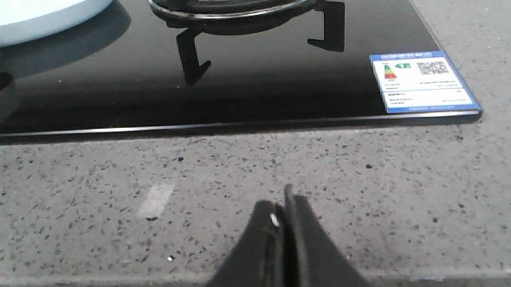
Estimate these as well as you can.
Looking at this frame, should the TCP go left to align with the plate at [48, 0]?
Yes.
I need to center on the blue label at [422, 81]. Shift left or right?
Right.
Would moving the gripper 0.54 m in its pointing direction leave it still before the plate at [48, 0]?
No.
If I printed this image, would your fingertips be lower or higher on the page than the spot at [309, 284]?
Higher.
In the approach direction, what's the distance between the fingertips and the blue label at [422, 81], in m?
0.137 m.
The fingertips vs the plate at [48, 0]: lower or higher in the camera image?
Lower.
